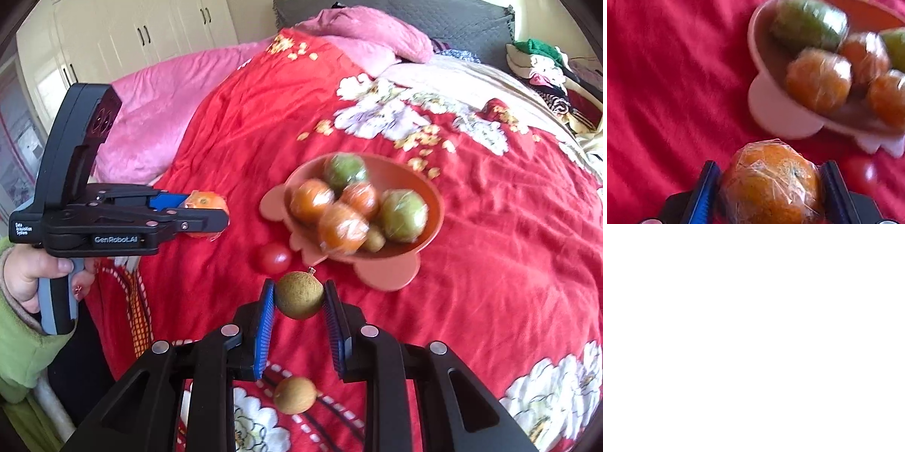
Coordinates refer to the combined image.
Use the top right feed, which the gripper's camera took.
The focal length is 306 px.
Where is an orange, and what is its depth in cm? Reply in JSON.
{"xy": [771, 195], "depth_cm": 9.6}
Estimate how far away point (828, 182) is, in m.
0.10
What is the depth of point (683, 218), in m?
0.08
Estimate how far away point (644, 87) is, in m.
0.17
